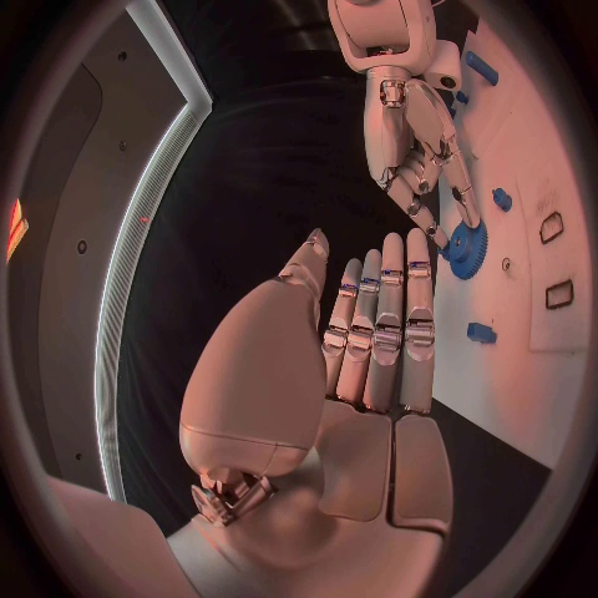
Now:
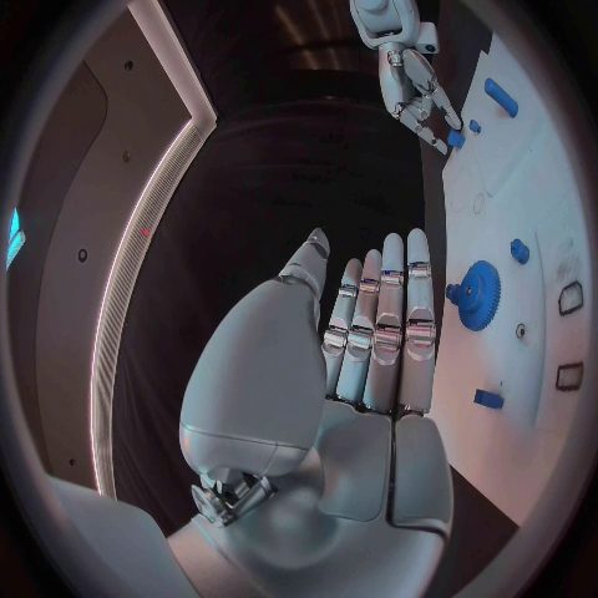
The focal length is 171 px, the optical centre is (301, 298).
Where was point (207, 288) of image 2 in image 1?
[207, 268]
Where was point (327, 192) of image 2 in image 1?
[324, 171]
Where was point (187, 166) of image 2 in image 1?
[184, 151]
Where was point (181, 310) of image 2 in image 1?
[181, 292]
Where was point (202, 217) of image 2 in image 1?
[200, 200]
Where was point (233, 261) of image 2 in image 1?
[233, 240]
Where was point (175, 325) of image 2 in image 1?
[175, 307]
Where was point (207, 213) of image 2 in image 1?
[205, 196]
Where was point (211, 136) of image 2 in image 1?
[207, 120]
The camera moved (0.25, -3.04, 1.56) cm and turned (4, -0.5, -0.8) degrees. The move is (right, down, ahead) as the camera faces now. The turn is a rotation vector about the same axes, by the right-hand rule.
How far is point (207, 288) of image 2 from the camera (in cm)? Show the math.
In image 1: (207, 268)
Lens distortion: too large to triangulate
Depth by eye ≈ 71.6 cm
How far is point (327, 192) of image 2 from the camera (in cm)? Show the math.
In image 1: (324, 171)
Lens distortion: too large to triangulate
Depth by eye ≈ 67.7 cm
